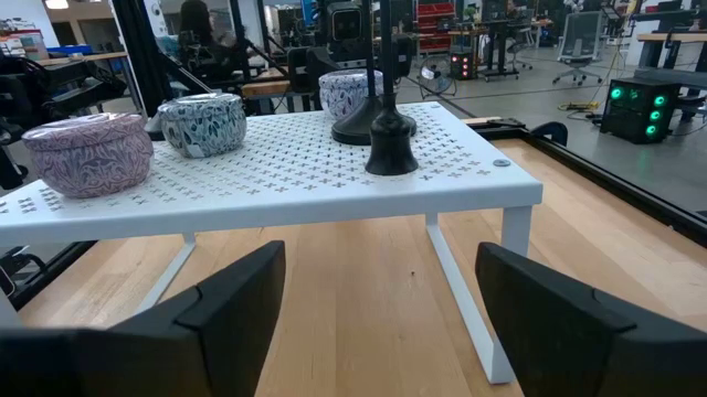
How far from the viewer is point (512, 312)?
3.43 inches

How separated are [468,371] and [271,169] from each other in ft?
0.667

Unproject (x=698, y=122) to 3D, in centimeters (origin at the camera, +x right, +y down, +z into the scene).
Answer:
(311.7, -65.1, 319.5)

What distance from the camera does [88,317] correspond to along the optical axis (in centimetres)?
34.7

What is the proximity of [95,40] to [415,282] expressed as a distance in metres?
5.662

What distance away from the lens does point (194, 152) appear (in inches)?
10.33

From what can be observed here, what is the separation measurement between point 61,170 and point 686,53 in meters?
4.503

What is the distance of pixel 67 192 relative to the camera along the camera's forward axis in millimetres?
204

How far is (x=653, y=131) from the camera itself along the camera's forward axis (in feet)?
9.496

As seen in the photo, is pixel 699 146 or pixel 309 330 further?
pixel 699 146

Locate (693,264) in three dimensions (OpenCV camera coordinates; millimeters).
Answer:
(327, 66, 340)

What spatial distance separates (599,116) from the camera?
3.482 m

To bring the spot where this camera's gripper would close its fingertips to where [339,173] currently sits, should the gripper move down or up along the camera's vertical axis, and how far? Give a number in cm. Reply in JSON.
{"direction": "up", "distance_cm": 3.2}

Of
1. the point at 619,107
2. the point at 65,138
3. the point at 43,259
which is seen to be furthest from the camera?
the point at 619,107

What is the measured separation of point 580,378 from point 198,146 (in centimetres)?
25.6

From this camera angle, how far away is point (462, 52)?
5148 mm

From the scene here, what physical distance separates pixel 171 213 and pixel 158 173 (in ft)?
0.244

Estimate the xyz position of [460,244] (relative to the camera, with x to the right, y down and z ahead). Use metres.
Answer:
(0.123, 0.055, 0.406)

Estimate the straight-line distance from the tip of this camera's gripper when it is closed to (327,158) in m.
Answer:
0.144

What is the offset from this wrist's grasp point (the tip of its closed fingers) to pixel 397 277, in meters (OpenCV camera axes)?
(0.036, 0.065, 0.256)

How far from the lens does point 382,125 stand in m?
0.204

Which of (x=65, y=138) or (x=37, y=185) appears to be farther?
(x=37, y=185)

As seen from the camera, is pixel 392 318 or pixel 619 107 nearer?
pixel 392 318

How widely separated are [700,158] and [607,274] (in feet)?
10.382

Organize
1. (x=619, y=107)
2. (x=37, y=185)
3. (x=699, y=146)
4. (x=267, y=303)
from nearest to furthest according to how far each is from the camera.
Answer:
(x=267, y=303), (x=37, y=185), (x=699, y=146), (x=619, y=107)

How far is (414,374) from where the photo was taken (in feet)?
0.860

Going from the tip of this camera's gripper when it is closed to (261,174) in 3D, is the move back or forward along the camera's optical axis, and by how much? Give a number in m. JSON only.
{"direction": "forward", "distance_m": 0.115}
